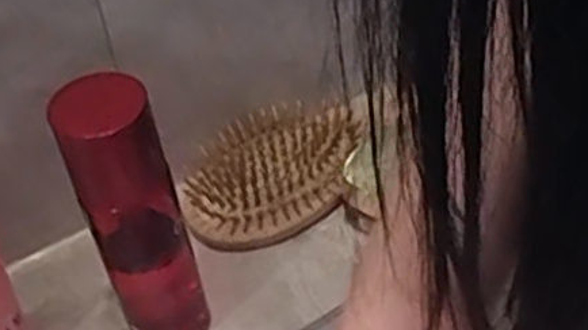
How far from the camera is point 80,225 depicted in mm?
586

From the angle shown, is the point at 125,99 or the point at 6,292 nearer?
the point at 125,99

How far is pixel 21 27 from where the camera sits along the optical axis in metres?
0.479

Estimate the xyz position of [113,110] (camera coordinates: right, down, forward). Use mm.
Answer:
(-79, -24, 402)

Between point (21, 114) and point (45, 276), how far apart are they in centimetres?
11.5

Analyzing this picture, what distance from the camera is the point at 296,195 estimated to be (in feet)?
1.868

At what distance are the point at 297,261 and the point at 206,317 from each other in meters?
0.065

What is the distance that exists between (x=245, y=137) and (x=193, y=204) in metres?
0.063

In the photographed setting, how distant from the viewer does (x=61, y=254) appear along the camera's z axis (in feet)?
1.906

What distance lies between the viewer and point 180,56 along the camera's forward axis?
551 millimetres

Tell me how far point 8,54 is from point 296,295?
210mm

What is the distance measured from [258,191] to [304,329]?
94 millimetres

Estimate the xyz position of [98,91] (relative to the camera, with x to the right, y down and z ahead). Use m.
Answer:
(-0.089, -0.034, 0.417)

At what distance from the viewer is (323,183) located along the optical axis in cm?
57.4

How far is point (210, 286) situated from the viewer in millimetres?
556

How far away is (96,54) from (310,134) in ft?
0.486

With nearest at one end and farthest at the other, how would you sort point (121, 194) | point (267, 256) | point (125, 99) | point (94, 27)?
point (125, 99) → point (121, 194) → point (94, 27) → point (267, 256)

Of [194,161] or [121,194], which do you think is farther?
[194,161]

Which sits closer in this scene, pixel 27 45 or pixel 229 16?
pixel 27 45

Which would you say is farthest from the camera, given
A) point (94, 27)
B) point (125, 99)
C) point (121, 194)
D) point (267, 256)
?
point (267, 256)

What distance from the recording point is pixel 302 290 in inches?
21.26

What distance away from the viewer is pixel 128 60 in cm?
53.1

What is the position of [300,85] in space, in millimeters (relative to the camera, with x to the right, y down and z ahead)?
(4, -54, 610)
